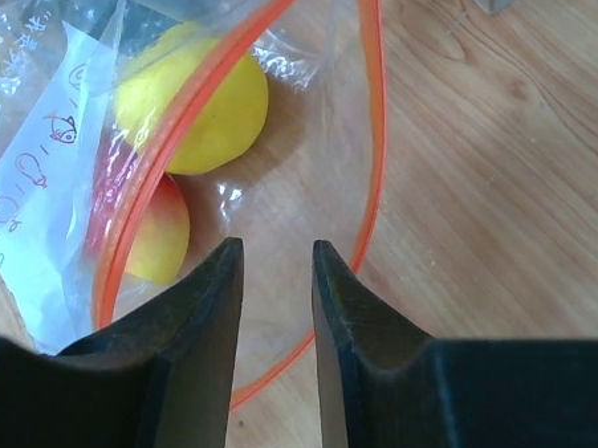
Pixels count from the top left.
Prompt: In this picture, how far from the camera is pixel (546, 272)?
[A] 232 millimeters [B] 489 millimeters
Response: A

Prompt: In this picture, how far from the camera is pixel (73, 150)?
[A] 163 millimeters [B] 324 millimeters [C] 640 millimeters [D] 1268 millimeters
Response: A

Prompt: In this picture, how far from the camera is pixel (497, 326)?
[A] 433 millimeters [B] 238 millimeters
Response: B

